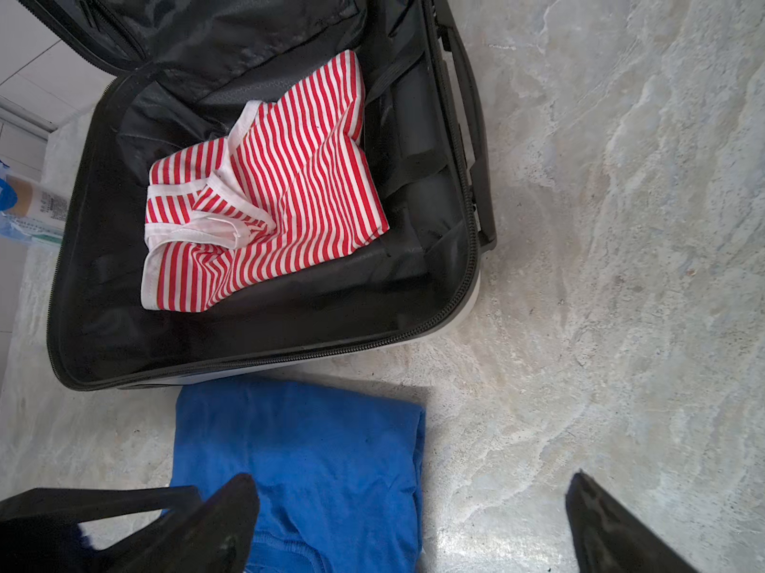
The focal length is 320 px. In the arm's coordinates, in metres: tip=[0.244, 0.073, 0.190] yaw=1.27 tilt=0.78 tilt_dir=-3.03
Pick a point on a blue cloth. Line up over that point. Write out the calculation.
Blue cloth: at (329, 448)
Where the gripper would land: (484, 427)
Offset right in the image: about -0.131 m
Offset up in the image: about -0.019 m
Image right, in the arm's axes = (cos(yaw), sin(yaw)) = (cos(1.27), sin(1.27)) = (0.296, 0.955)
Image up, in the arm's axes = (-sin(yaw), cos(yaw)) = (-0.955, 0.296)
Move = offset right * image right + offset up * image up = -0.131 * (0.296, 0.955) + (-0.019) * (-0.955, 0.296) = (-0.021, -0.131) m
New position = tip + move = (0.244, 0.073) + (-0.021, -0.131) = (0.223, -0.058) m
Distance to move = sqrt((-0.021)^2 + (-0.131)^2) = 0.133 m
Lined up before the move (within 0.02 m)? 0.133 >= 0.02, so no
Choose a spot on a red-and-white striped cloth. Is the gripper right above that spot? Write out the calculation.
Red-and-white striped cloth: at (262, 204)
Where the gripper would land: (484, 427)
Offset right in the image: about -0.218 m
Offset up in the image: about 0.213 m
Image right, in the arm's axes = (cos(yaw), sin(yaw)) = (cos(1.27), sin(1.27)) = (0.296, 0.955)
Image up, in the arm's axes = (-sin(yaw), cos(yaw)) = (-0.955, 0.296)
Move = offset right * image right + offset up * image up = -0.218 * (0.296, 0.955) + 0.213 * (-0.955, 0.296) = (-0.268, -0.145) m
New position = tip + move = (0.244, 0.073) + (-0.268, -0.145) = (-0.024, -0.072) m
Distance to move = sqrt((-0.268)^2 + (-0.145)^2) = 0.305 m
Lined up (within 0.02 m)? 0.305 >= 0.02, so no
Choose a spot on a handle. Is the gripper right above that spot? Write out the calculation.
Handle: at (453, 44)
Where the gripper would land: (484, 427)
Offset right in the image: about 0.007 m (measured parallel to the ground, though from here the point appears left of the landing spot)
Offset up in the image: about 0.262 m
Image right, in the arm's axes = (cos(yaw), sin(yaw)) = (cos(1.27), sin(1.27)) = (0.296, 0.955)
Image up, in the arm's axes = (-sin(yaw), cos(yaw)) = (-0.955, 0.296)
Move = offset right * image right + offset up * image up = 0.007 * (0.296, 0.955) + 0.262 * (-0.955, 0.296) = (-0.248, 0.084) m
New position = tip + move = (0.244, 0.073) + (-0.248, 0.084) = (-0.004, 0.157) m
Distance to move = sqrt((-0.248)^2 + 0.084^2) = 0.262 m
Lined up (within 0.02 m)? 0.262 >= 0.02, so no
